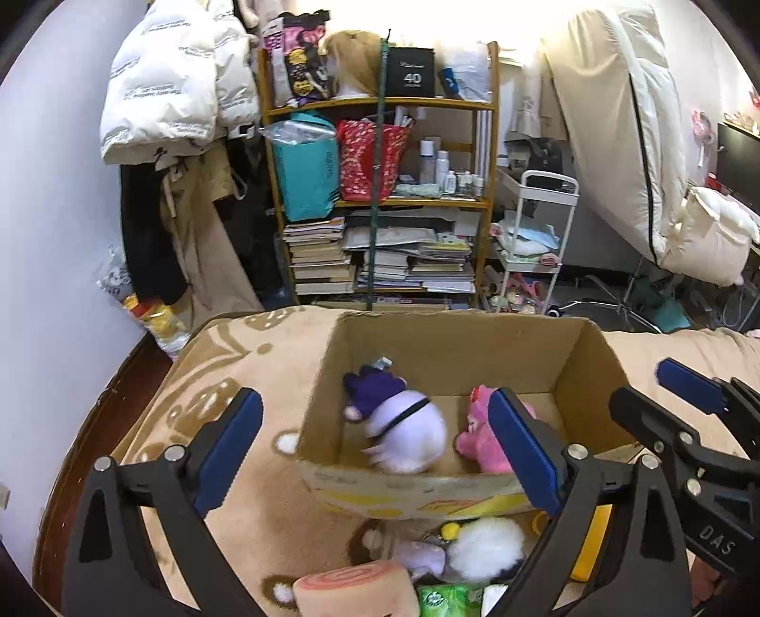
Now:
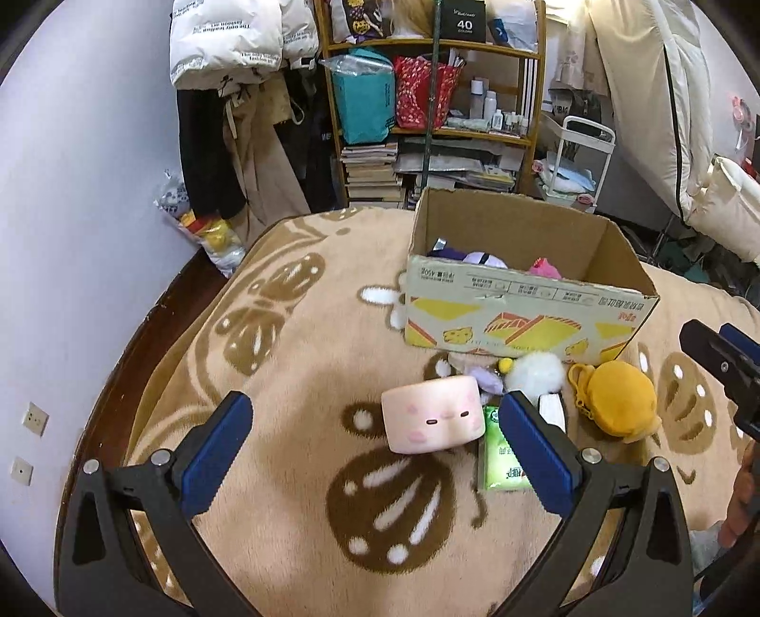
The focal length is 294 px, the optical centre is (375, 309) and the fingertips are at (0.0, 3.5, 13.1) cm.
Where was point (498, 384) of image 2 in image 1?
[437, 561]
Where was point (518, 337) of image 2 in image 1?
[464, 509]
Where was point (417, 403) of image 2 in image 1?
[331, 613]
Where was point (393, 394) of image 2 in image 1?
[306, 596]
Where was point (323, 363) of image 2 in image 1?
[233, 538]
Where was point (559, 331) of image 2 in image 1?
[517, 499]
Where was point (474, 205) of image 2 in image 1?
[405, 328]
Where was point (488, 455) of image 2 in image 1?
out of view
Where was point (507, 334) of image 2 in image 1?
[448, 510]
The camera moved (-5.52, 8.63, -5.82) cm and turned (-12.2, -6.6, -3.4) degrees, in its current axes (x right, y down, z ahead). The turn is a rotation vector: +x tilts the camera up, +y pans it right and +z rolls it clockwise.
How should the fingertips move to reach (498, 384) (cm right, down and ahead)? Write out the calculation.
Match in image 1: (437, 561)
Lens distortion: too large to triangulate
Depth ≈ 24.0 cm
Right of the camera ≈ 10.9 cm
Down from the camera ≈ 6.7 cm
From the fingertips = (right, down, depth) - fingertips = (10.9, 6.7, 24.0) - (0.0, 3.5, 13.1) = (10.9, 3.2, 10.9) cm
If I closed now, would that point be between the fingertips? no
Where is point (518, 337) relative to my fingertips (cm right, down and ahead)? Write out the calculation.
Match in image 1: (464, 509)
Lens distortion: too large to triangulate
Depth ≈ 24.8 cm
Right of the camera ≈ 13.2 cm
Down from the camera ≈ 2.6 cm
From the fingertips = (right, down, depth) - fingertips = (13.2, 2.6, 24.8) - (0.0, 3.5, 13.1) = (13.2, -0.9, 11.7) cm
If I closed now, would that point be between the fingertips? no
